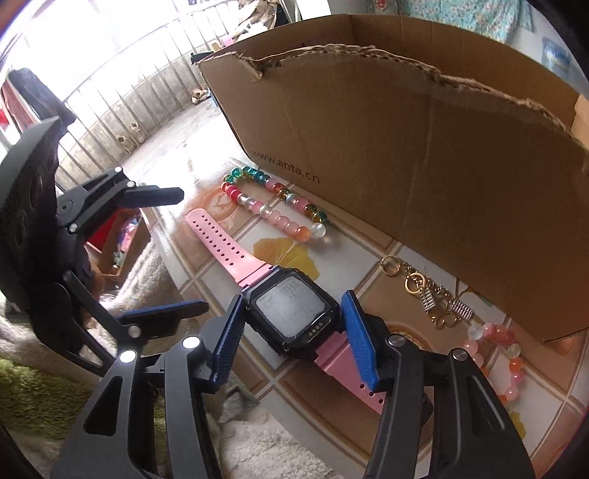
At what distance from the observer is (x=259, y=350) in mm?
133

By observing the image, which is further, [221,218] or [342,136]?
[221,218]

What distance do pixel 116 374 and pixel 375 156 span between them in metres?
0.14

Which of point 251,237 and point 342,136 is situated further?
point 251,237

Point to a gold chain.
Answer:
(430, 294)

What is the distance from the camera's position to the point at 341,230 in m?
0.16

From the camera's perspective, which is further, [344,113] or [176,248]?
[176,248]

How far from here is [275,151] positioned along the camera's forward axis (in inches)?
6.79

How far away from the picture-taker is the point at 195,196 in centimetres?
22.6

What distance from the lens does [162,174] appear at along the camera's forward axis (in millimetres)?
278

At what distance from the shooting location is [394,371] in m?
0.06

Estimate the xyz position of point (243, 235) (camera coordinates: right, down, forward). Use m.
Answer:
(-0.040, -0.007, 0.182)

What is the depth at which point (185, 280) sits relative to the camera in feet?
0.58

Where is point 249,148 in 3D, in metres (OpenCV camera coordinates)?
(-0.041, -0.092, 0.201)

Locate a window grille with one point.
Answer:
(128, 92)

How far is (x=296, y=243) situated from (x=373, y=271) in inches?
2.31

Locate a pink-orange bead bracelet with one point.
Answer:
(504, 353)

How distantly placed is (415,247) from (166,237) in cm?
22.5

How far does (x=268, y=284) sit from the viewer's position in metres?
0.12

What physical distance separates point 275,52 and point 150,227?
0.739ft
